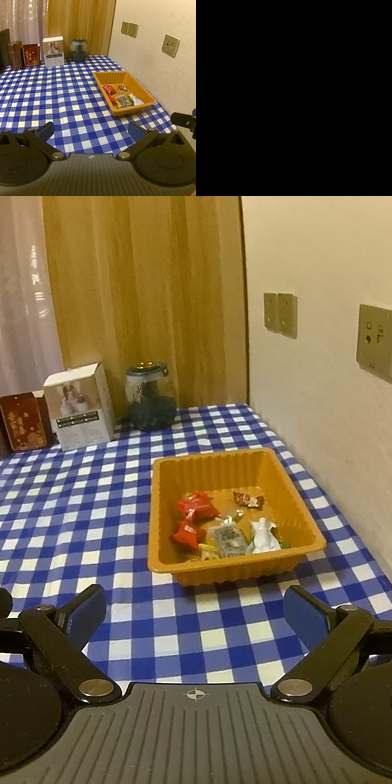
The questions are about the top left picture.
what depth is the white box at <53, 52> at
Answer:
632 mm
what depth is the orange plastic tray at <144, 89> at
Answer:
495 mm
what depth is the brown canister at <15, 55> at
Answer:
549 mm
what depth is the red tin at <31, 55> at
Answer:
611 mm
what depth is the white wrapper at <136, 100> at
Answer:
474 mm
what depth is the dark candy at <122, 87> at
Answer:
572 mm
